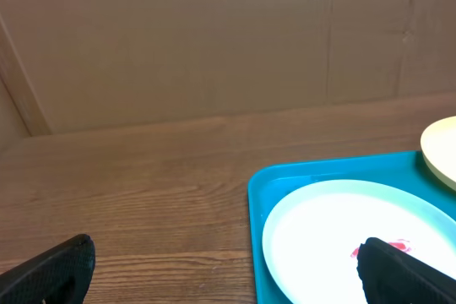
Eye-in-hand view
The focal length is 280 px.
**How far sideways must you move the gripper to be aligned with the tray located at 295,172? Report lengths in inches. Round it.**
right by 4 inches

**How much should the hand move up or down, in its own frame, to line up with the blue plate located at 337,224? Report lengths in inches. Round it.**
down by 5 inches

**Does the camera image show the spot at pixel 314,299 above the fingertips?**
no

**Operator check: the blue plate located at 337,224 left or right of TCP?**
right

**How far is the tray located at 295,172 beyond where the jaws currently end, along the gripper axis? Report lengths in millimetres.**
265 millimetres

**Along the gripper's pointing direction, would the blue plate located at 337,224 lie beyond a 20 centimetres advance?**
no

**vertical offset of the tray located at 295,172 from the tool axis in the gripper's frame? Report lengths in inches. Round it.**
down by 5 inches

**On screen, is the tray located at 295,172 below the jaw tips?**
no

